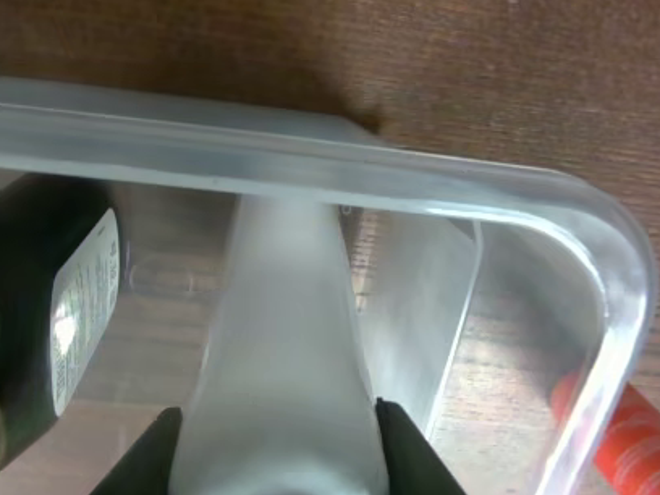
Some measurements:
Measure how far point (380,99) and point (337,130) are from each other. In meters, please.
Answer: around 0.021 meters
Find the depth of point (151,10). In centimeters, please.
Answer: around 13.9 centimeters
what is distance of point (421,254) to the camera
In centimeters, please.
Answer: around 17.0 centimeters
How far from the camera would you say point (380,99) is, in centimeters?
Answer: around 16.0 centimeters
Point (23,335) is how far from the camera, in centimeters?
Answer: around 9.4 centimeters
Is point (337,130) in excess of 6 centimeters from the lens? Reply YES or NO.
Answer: YES
